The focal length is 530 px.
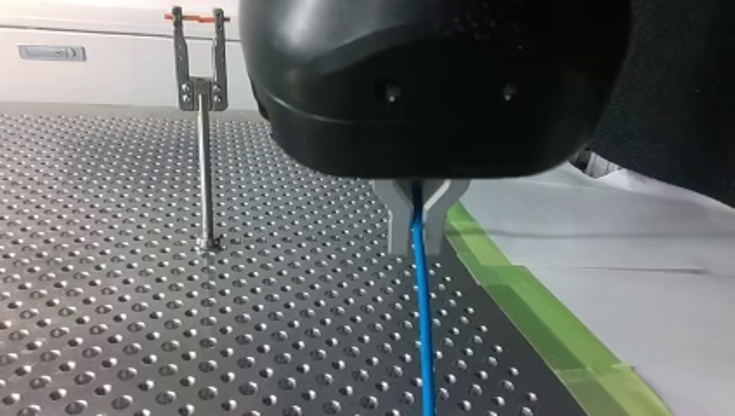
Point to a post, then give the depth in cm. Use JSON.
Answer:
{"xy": [205, 156], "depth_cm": 37.4}

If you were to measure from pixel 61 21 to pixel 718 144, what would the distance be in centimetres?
118.0

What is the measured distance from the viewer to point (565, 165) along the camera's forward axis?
2.321 ft

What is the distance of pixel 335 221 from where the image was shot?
0.466m

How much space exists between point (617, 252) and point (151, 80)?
3.285 ft

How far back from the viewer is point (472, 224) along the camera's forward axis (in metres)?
0.488

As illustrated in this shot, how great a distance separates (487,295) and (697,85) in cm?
44.3

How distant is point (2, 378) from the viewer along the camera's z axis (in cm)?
26.4

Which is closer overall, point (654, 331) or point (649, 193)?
point (654, 331)

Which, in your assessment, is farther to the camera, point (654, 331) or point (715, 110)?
point (715, 110)

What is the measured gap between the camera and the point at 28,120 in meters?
0.619

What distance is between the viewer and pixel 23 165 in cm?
50.3

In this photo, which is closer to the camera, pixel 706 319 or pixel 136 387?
pixel 136 387

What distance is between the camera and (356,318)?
342 millimetres

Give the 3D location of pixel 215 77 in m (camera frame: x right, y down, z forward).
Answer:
(-0.106, -0.099, 0.355)

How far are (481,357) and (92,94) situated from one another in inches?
42.55

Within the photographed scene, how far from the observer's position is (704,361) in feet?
1.117

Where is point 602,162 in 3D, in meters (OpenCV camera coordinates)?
(0.322, -0.088, 0.743)
